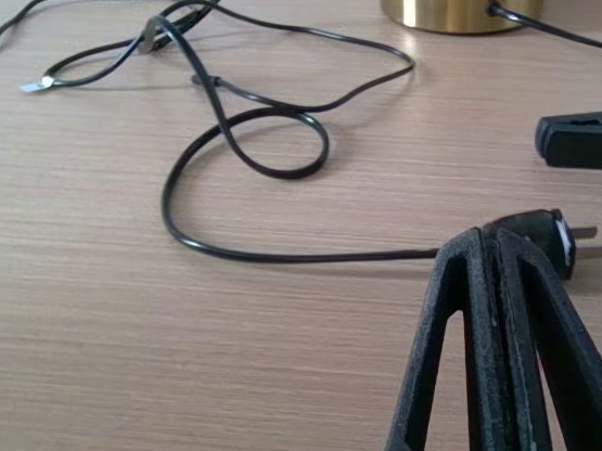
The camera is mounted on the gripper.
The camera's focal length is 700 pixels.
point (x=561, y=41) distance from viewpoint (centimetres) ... 46.7
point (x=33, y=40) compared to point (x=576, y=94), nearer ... point (x=576, y=94)
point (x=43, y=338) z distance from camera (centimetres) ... 28.5
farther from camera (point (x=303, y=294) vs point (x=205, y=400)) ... point (x=303, y=294)
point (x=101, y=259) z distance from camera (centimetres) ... 32.2
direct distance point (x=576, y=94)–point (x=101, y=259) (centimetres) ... 27.9
